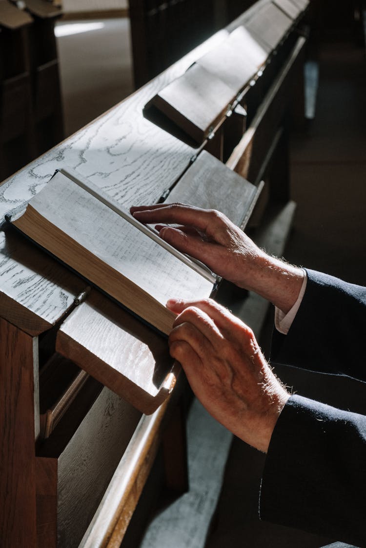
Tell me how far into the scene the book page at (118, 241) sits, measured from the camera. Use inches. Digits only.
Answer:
35.2
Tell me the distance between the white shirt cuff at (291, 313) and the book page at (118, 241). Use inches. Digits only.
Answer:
15.5
